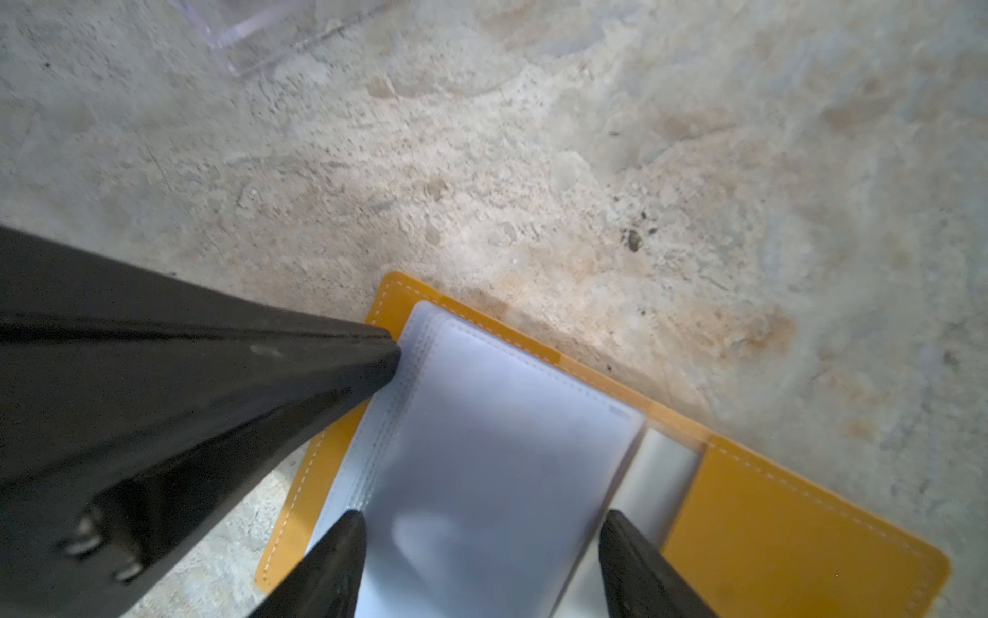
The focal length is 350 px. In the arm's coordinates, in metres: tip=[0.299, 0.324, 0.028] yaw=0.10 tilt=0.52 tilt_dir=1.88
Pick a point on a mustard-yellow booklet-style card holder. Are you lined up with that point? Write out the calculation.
Mustard-yellow booklet-style card holder: at (773, 548)
Spot straight below the gripper: (473, 528)
Offset right in the image ≈ 0.082 m
Offset up in the image ≈ -0.004 m
Image right, in the arm's axes = (cos(yaw), sin(yaw)) = (cos(0.10), sin(0.10)) = (0.995, 0.100)
Image up, in the arm's axes = (-sin(yaw), cos(yaw)) = (-0.100, 0.995)
Move = offset right × image right + offset up × image up = 0.082 × (0.995, 0.100) + (-0.004) × (-0.100, 0.995) = (0.082, 0.004) m
Target = tip + move = (0.299, 0.324) + (0.082, 0.004) = (0.381, 0.328) m
Distance to move = √(0.082² + 0.004²) = 0.082 m
Lined up (within 0.02 m)? 0.082 ≥ 0.02, so no
